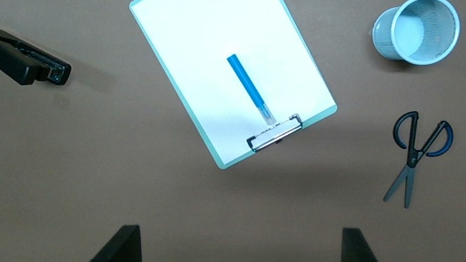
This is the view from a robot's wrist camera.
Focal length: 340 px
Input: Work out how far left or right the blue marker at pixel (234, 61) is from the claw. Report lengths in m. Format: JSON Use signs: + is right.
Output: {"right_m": -0.04}
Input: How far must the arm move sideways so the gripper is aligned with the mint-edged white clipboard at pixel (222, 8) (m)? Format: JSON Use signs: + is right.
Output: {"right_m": -0.06}
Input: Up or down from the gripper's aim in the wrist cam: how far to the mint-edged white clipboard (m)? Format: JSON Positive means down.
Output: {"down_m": -0.18}
